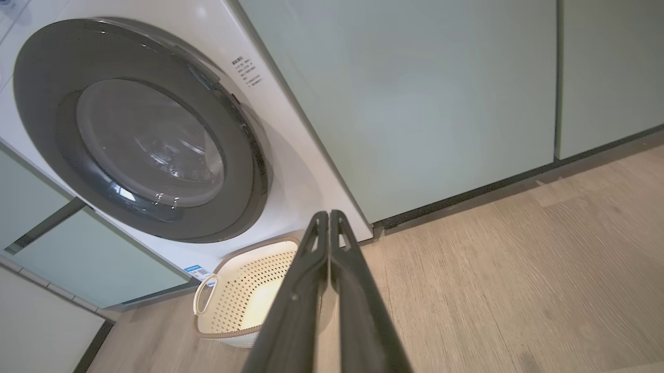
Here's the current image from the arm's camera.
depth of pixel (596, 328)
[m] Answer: 0.365 meters.
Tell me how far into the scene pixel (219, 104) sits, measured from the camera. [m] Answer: 0.406 meters.
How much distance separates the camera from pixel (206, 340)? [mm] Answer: 745 millimeters.
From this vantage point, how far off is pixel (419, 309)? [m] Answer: 0.515 meters.
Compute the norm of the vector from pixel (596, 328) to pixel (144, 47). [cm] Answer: 79.8 centimeters.
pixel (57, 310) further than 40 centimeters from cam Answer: Yes.
